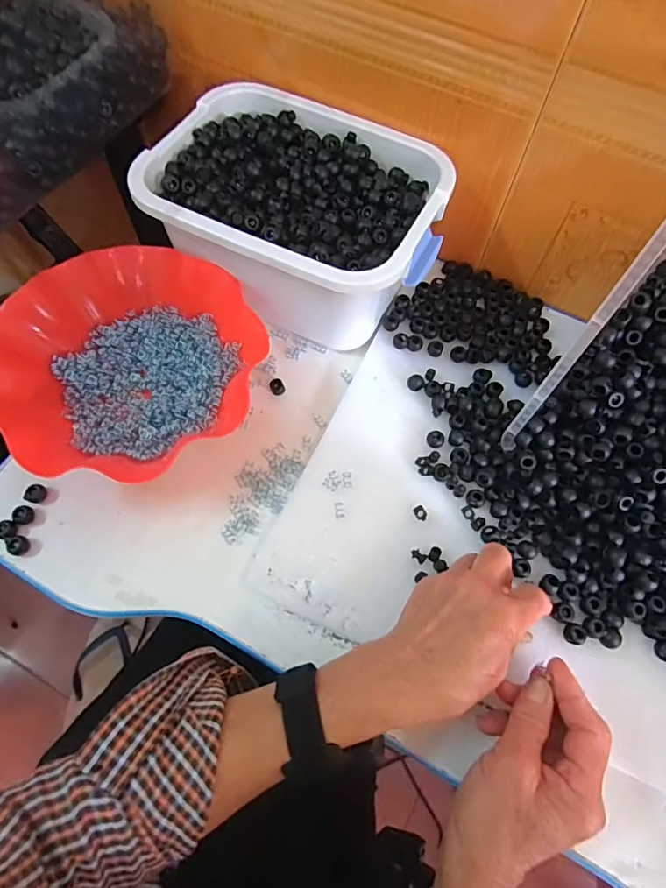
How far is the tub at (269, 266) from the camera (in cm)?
47.2
